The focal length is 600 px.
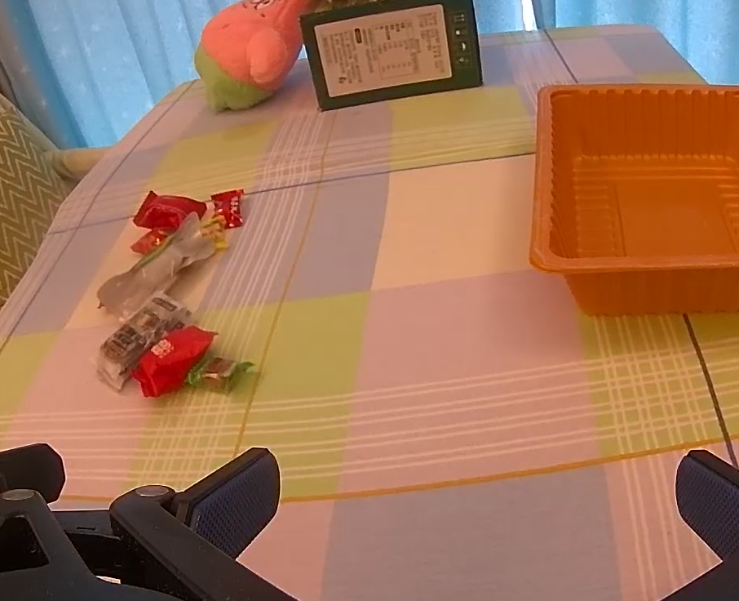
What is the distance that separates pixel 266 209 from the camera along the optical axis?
1.935 ft

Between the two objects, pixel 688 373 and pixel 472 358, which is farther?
pixel 472 358

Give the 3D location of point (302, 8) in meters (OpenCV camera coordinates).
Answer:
(-0.105, -0.398, 0.777)

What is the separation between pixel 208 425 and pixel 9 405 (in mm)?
217

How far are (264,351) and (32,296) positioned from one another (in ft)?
1.057

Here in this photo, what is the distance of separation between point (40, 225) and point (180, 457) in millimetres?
1116

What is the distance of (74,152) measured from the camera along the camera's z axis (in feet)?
4.552

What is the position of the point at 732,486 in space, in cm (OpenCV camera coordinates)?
(6.4, 3.4, 9.3)

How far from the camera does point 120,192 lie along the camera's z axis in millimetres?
710

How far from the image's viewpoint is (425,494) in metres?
0.322

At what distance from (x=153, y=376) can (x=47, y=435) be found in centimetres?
11.5

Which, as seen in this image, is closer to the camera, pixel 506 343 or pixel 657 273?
pixel 657 273

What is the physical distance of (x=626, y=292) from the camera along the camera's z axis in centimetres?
35.5

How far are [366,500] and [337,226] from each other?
0.900ft

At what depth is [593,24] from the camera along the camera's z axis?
36.08 inches

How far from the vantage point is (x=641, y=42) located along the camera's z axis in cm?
75.5

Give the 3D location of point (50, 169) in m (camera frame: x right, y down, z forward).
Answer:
(-0.777, -0.307, 1.310)

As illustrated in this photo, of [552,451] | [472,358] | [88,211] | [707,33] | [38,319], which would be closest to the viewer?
[552,451]

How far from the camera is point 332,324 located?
17.48 inches

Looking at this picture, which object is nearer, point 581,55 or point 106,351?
point 106,351

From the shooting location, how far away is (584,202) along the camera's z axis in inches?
19.24

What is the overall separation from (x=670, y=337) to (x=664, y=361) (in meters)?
0.021

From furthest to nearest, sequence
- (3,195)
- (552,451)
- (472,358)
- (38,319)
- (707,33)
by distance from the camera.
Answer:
(3,195) > (707,33) > (38,319) > (472,358) > (552,451)
